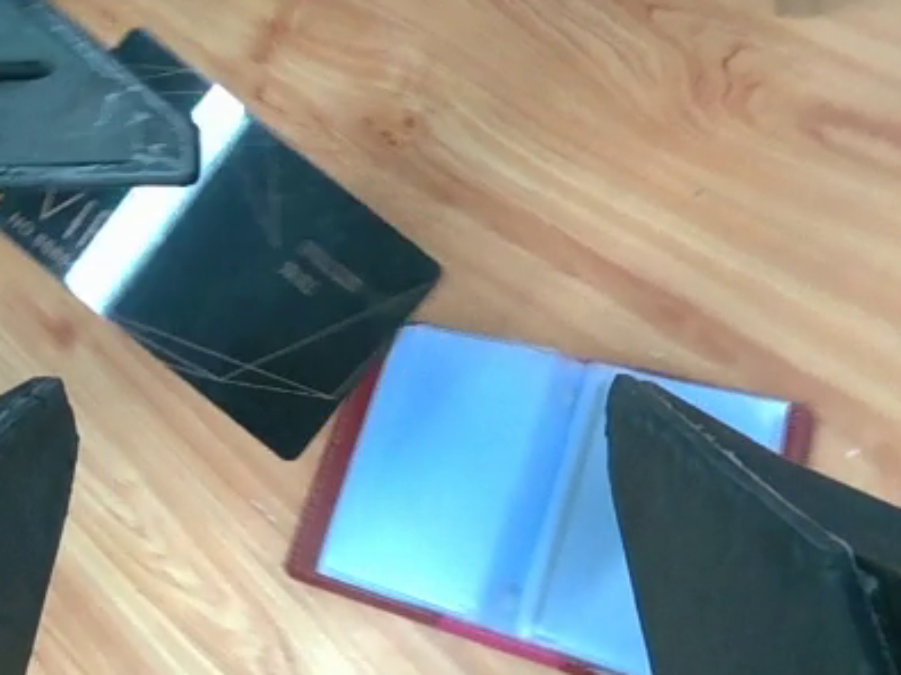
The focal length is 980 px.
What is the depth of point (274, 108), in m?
0.447
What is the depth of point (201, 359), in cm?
20.7
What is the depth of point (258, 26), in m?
0.472
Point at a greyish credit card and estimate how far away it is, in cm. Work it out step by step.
Pixel: (245, 267)
Edge pixels: (139, 338), (290, 149)
Span in pixels = √((290 − 139)² + (338 − 149)²) = 242 px
True span ≈ 5.1 cm
Distance = focal length × true span ÷ span in pixels = 980 × 5.1 ÷ 242 = 20.7 cm
